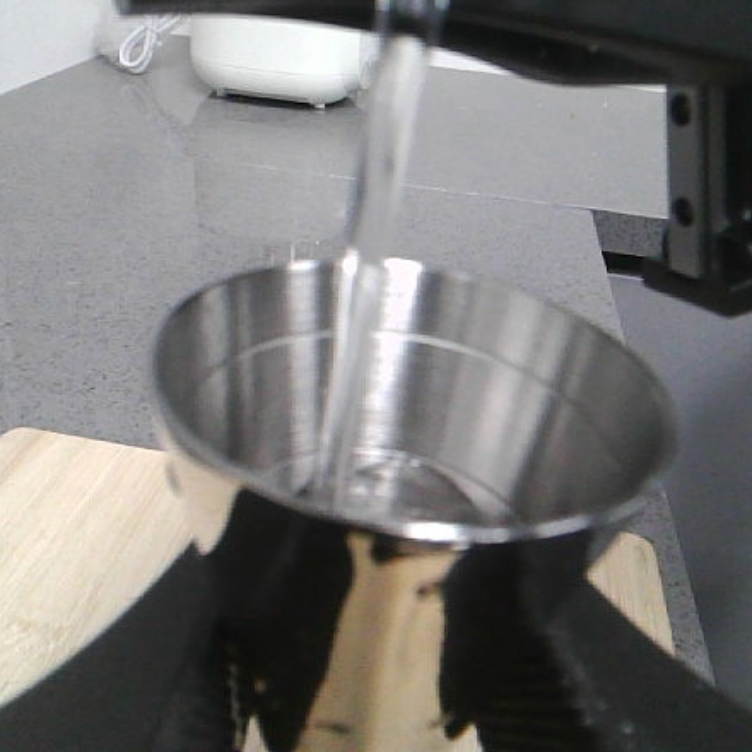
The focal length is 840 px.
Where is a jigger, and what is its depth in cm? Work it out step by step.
Position in the image: (383, 605)
Opposite edges: (185, 505), (638, 505)
Span in the image = 638 - 185 = 453 px
Real span: about 4.0 cm
Distance = focal length * real span / span in the image = 840 * 4.0 / 453 = 7.4 cm
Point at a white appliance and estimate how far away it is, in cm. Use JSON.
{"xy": [311, 64], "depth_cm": 95.0}
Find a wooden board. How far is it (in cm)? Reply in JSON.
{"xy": [26, 559], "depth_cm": 30.4}
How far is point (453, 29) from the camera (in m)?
0.118
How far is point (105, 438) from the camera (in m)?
0.399
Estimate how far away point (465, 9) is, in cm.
9.3
